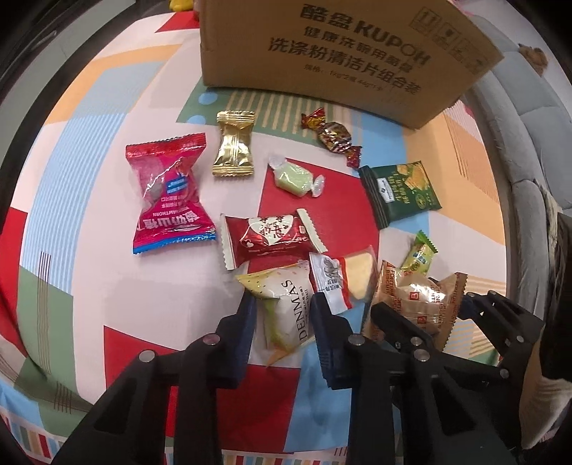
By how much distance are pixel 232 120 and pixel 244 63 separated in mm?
50

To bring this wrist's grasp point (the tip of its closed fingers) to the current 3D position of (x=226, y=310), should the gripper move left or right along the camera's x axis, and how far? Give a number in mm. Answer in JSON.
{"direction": "left", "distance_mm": 37}

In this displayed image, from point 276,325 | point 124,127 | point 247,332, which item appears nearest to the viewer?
point 247,332

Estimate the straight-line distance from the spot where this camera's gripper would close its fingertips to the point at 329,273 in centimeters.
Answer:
3.5

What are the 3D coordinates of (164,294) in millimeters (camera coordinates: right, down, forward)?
(-79, 35, 129)

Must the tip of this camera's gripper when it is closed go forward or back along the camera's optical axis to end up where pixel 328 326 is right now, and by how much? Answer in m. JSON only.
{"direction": "back", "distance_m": 0.042}

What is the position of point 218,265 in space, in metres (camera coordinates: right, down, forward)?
(-0.043, 0.015, 0.139)

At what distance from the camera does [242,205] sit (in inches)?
5.84

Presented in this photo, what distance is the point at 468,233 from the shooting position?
0.636 ft

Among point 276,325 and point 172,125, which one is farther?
point 172,125

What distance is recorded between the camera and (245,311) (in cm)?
10.1

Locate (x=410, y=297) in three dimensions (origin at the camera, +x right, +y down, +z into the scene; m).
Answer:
(0.085, 0.036, 0.126)

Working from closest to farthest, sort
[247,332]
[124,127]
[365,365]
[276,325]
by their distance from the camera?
[365,365] → [247,332] → [276,325] → [124,127]

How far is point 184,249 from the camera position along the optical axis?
13.7cm

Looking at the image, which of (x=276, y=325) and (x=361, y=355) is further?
(x=276, y=325)

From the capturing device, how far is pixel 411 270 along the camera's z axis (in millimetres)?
153

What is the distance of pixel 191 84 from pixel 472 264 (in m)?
0.361

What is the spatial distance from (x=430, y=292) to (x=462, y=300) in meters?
0.036

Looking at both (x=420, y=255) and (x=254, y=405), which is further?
(x=420, y=255)

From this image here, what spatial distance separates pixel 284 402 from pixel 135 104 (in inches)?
11.31

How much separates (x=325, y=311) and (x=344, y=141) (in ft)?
0.425

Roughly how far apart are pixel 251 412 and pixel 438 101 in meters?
0.310

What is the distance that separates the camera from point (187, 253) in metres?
0.137

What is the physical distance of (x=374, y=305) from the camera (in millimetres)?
139

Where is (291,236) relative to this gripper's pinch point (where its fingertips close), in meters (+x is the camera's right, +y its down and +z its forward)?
(0.005, -0.039, 0.001)

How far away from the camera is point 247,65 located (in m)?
0.129

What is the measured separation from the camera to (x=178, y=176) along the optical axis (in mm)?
114
